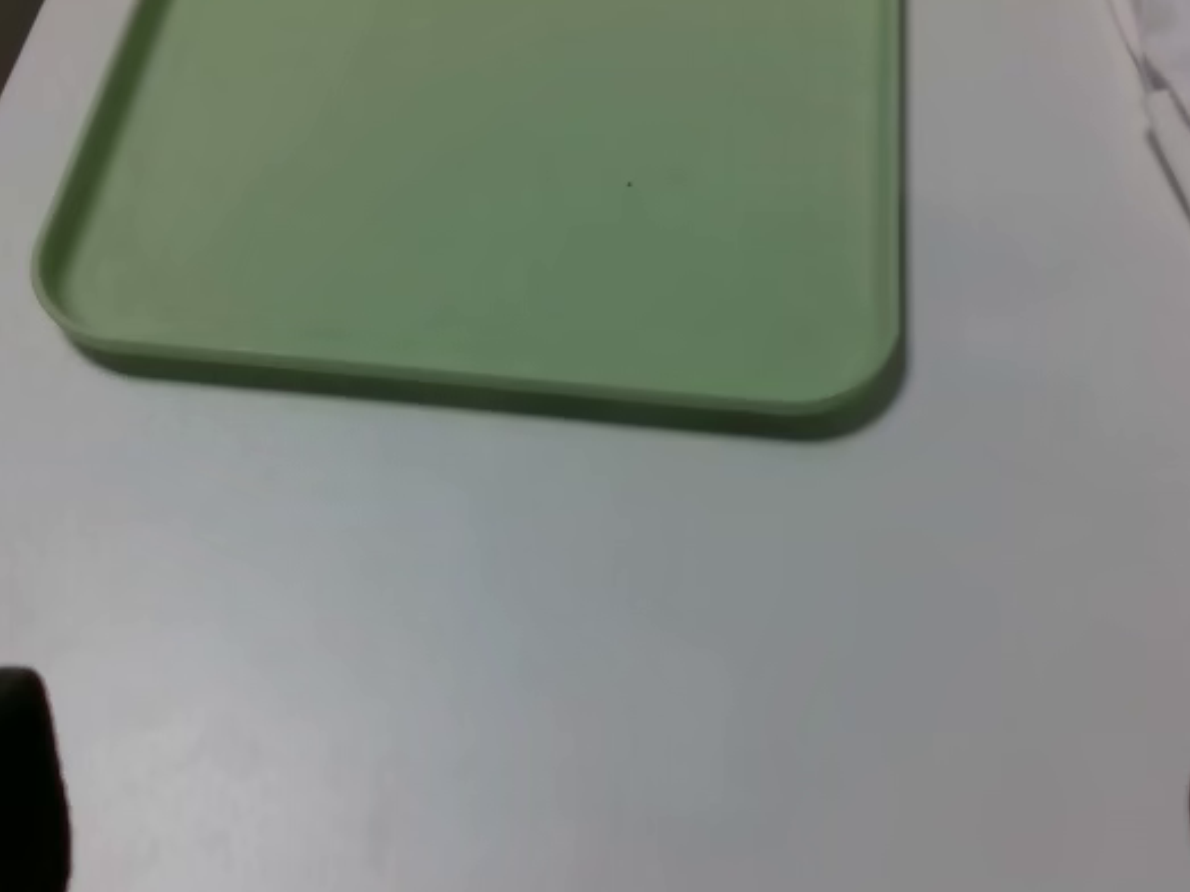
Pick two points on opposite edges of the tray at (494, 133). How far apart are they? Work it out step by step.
Real size ≈ 26.8 cm
Edges: (81, 144), (902, 148)
Apparent size = √((902 − 81)² + (148 − 144)²) = 821 px
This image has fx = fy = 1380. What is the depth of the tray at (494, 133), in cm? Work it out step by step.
Depth = focal length × real size / apparent size = 1380 × 26.8 / 821 = 45.0 cm
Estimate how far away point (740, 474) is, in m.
0.397
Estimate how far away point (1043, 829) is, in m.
0.345
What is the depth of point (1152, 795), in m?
0.349
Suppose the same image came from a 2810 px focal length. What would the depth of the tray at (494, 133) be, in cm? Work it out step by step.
Depth = focal length × real size / apparent size = 2810 × 26.8 / 821 = 91.7 cm
